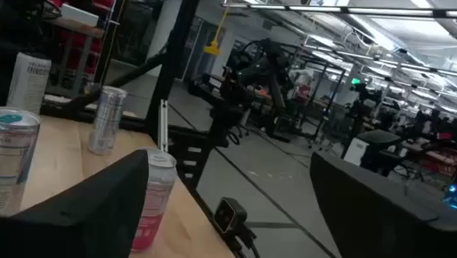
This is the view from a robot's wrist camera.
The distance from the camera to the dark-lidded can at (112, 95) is 580mm.
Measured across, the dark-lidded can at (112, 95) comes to 48mm.
